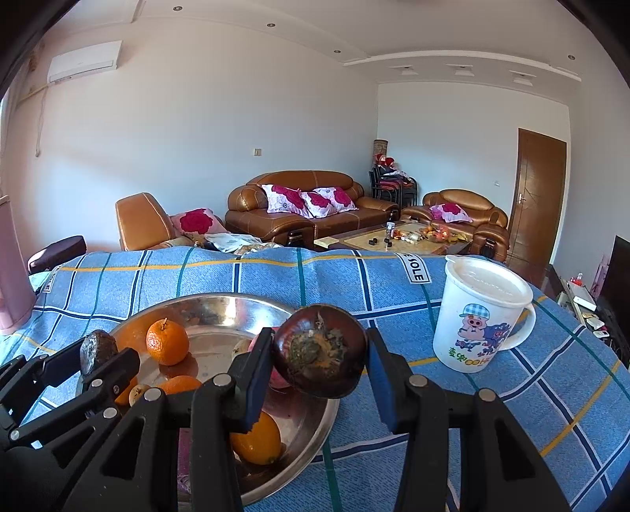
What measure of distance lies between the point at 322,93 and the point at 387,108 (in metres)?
1.550

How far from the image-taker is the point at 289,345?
0.332ft

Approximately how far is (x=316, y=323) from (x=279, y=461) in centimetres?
10.5

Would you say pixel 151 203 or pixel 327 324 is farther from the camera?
pixel 151 203

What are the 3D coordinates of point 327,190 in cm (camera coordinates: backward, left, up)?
(-289.3, -11.9, 100.3)

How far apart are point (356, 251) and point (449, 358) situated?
18.5cm

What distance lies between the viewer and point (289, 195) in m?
2.366

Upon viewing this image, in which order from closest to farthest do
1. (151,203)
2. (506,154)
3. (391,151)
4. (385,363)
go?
(385,363)
(151,203)
(506,154)
(391,151)

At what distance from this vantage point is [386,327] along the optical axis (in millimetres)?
271

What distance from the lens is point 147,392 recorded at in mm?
62

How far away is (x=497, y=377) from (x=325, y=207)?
252.7 centimetres

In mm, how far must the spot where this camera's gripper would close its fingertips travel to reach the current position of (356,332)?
31

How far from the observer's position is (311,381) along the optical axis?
0.098 m

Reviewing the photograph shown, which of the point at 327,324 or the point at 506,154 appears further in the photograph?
the point at 506,154

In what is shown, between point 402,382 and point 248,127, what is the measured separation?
2.966m

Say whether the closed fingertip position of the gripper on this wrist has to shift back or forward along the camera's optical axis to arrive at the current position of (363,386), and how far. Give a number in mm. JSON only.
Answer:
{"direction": "forward", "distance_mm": 69}

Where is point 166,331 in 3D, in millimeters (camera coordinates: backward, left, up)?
(-195, 146, -58)

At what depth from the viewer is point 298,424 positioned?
15.9 centimetres

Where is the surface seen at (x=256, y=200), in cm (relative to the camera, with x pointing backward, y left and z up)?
(-234.8, 63.1, 72.5)

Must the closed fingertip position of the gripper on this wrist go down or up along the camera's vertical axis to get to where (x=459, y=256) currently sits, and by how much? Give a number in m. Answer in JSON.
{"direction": "up", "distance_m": 0.052}

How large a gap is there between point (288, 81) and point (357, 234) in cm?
241.2

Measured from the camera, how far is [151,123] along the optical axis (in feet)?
5.234

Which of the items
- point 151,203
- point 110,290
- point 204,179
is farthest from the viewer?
point 204,179

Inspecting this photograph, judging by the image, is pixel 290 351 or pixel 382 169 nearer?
pixel 290 351

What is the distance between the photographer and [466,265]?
22.6 cm

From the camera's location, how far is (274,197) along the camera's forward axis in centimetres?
232.7

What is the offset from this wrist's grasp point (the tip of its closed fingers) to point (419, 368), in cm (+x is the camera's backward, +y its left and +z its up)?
(-8.7, -10.2, -6.2)
